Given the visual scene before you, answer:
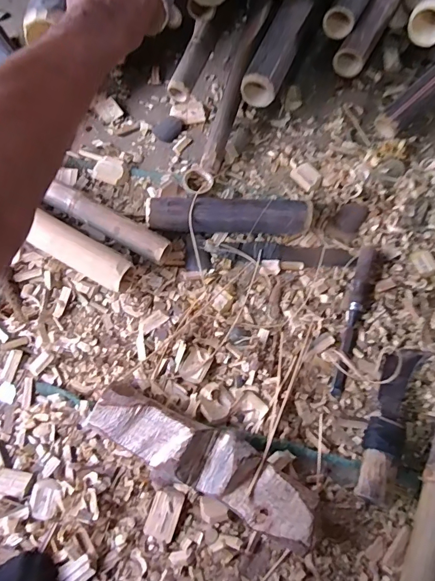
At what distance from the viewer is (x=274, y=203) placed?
61.6 centimetres

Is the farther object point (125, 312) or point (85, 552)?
point (125, 312)

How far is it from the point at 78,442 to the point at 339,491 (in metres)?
0.376

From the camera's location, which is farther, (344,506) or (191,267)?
(191,267)

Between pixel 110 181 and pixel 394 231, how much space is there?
50.8 centimetres

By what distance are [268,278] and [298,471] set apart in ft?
0.964

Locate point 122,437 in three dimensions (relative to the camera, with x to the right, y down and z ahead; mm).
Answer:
(-128, 197, 516)

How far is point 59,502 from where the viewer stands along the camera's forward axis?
51.7 centimetres

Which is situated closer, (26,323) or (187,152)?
(26,323)

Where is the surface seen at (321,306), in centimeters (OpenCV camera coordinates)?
(16.9, 2.6, 62.2)

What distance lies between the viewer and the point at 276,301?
625mm

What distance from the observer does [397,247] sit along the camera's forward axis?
654 millimetres

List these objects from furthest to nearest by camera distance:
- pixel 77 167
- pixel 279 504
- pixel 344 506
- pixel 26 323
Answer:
1. pixel 77 167
2. pixel 26 323
3. pixel 344 506
4. pixel 279 504

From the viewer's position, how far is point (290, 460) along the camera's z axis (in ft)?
1.788

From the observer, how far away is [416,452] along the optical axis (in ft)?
1.854

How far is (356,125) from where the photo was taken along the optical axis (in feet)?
2.418

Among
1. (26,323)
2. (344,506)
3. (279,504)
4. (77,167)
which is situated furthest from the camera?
(77,167)

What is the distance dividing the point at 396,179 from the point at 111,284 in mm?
539

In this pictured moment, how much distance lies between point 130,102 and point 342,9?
406 mm

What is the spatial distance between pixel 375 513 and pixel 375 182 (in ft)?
1.766

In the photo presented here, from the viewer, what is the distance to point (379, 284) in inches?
24.85

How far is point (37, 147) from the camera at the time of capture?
264 millimetres

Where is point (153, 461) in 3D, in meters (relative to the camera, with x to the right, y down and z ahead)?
(-0.086, 0.229, 0.515)
